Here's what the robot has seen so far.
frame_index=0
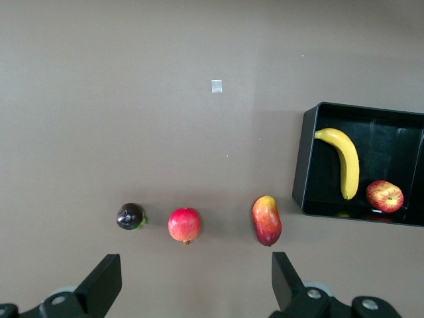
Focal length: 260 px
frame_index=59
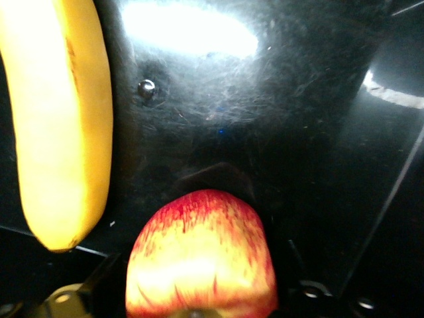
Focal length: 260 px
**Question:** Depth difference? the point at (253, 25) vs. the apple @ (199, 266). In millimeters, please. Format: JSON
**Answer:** {"answer_mm": 32}

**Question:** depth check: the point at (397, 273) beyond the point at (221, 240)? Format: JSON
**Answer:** {"answer": true}

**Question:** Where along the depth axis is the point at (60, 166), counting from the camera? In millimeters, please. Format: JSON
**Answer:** {"answer_mm": 114}

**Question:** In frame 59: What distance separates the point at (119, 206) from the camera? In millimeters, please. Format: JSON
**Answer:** {"answer_mm": 155}

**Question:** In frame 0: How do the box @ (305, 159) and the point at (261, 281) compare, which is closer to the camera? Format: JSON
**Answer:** {"answer": "box @ (305, 159)"}

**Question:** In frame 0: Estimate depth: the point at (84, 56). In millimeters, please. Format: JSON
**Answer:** {"answer_mm": 599}

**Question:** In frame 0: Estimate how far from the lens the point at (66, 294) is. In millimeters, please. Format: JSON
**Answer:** {"answer_mm": 108}

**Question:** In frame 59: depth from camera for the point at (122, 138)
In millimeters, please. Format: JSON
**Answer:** {"answer_mm": 144}

